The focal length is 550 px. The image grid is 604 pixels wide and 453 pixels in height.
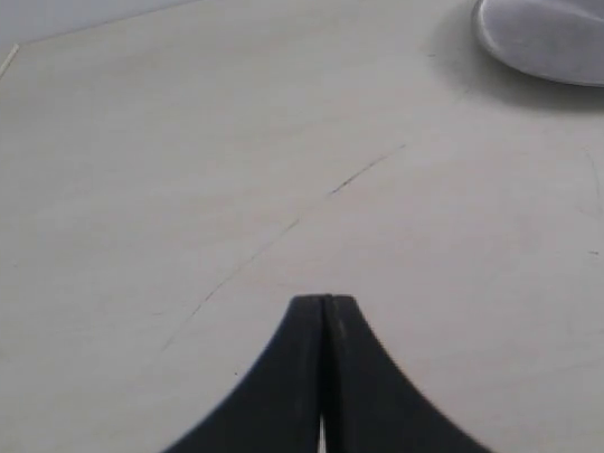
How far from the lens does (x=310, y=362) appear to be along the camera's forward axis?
0.292 ft

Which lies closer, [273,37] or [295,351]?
[295,351]

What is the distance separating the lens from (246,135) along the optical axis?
43.0cm

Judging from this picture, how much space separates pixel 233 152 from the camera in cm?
42.1

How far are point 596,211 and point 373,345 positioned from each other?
25.6 centimetres

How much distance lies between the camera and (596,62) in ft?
1.254

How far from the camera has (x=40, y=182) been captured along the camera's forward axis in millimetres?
458

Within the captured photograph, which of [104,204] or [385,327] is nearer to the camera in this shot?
[385,327]

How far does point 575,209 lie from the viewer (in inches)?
12.00

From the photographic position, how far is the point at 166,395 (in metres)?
0.296

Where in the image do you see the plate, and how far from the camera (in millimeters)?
[592,18], 418 millimeters

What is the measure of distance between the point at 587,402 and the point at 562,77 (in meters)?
0.219

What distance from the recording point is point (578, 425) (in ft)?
0.768

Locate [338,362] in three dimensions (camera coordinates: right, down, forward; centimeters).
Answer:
(0.6, 2.2, 8.9)

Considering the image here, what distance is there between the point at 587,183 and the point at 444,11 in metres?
0.240

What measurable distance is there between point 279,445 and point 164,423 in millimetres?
239

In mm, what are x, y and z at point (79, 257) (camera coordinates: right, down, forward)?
(-150, 21, 384)

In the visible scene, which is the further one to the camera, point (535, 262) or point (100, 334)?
point (100, 334)
